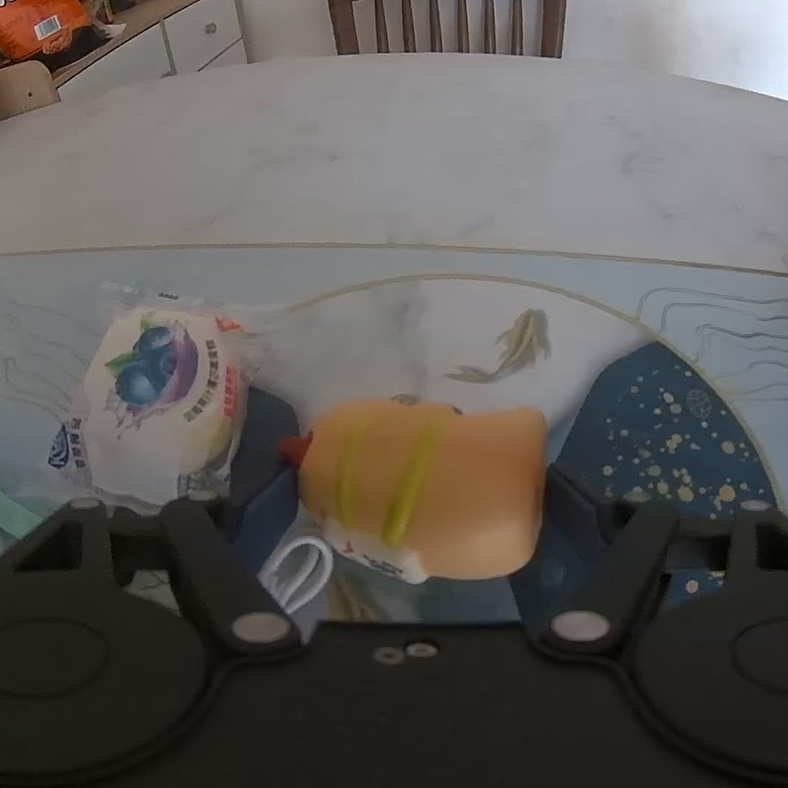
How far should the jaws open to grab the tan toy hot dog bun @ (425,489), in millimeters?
Probably around 57 mm.
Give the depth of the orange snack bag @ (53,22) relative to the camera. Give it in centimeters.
Looks like 51.1 cm.
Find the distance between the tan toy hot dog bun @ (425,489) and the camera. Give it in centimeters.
11.5 cm or so.
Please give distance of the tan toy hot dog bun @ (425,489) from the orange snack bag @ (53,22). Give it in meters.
Around 0.798 m, point to point.
